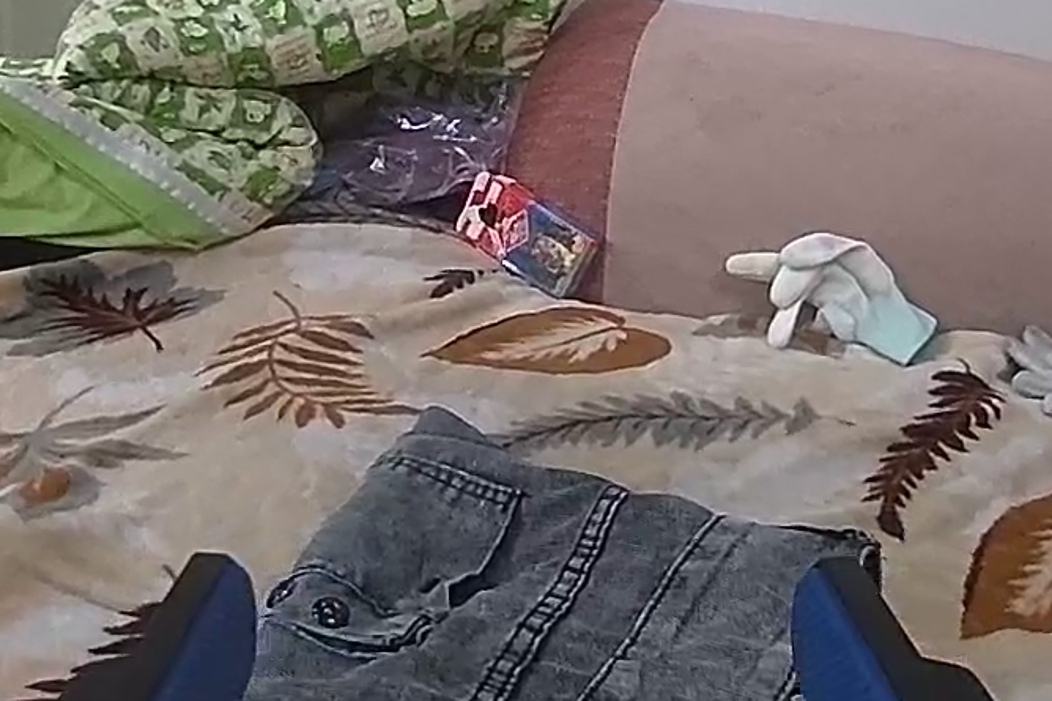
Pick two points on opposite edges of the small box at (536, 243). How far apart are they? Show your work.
Actual size ≈ 12.2 cm
Opposite edges: (466, 193), (582, 276)
Size in pixels = √((582 - 466)² + (276 - 193)²) = 143 px
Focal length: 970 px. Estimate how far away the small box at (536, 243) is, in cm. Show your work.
Depth = focal length × actual size / size in pixels = 970 × 12.2 / 143 = 82.8 cm
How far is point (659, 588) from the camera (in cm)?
36.7
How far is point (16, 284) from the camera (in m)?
0.641
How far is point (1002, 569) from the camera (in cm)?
46.4
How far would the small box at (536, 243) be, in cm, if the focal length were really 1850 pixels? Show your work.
Depth = focal length × actual size / size in pixels = 1850 × 12.2 / 143 = 157.8 cm
